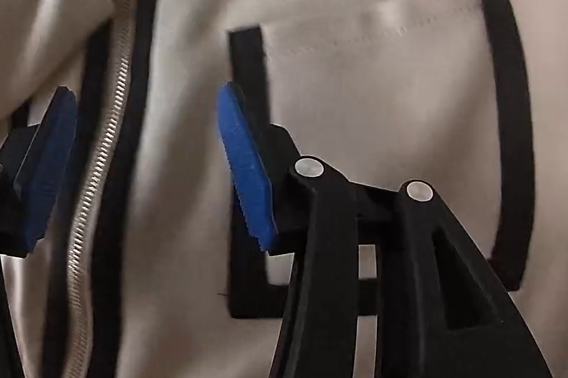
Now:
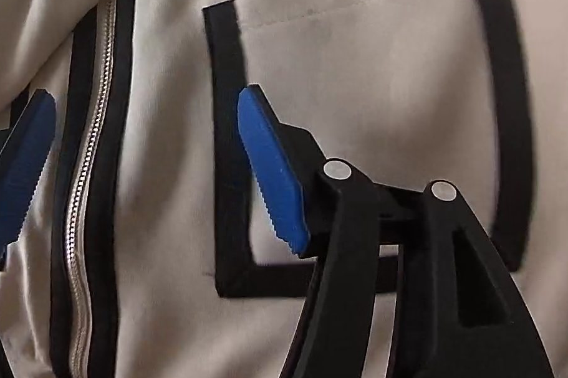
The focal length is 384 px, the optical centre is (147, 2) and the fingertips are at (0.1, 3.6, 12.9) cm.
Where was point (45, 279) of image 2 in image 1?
[41, 294]
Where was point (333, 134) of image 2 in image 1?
[351, 159]
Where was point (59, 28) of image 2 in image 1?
[71, 37]
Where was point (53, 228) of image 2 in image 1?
[55, 241]
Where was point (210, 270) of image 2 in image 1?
[223, 290]
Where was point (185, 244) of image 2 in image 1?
[199, 263]
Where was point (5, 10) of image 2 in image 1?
[11, 14]
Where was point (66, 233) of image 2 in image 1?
[69, 248]
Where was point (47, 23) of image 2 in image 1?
[58, 30]
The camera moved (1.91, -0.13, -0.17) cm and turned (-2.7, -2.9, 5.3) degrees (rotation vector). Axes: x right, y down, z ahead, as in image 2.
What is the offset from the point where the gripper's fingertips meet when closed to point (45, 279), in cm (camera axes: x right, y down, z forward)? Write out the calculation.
Same point in image 1: (41, 294)
Lens distortion: too large to triangulate
Estimated depth ≈ 14.1 cm
Right of the camera ≈ -4.8 cm
Down from the camera ≈ 13.1 cm
Offset = (right, down, depth) − fingertips = (-4.8, 13.1, 14.1) − (0.1, 3.6, 12.9) = (-4.9, 9.5, 1.2) cm
Would closing now pinch that exact spot? no
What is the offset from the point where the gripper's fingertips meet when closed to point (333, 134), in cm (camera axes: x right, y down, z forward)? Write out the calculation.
Same point in image 1: (351, 159)
Lens distortion: too large to triangulate
Estimated depth ≈ 11.0 cm
Right of the camera ≈ 6.1 cm
Down from the camera ≈ 4.4 cm
Offset = (right, down, depth) − fingertips = (6.1, 4.4, 11.0) − (0.1, 3.6, 12.9) = (6.0, 0.8, -1.9) cm
Would closing now pinch that exact spot? no
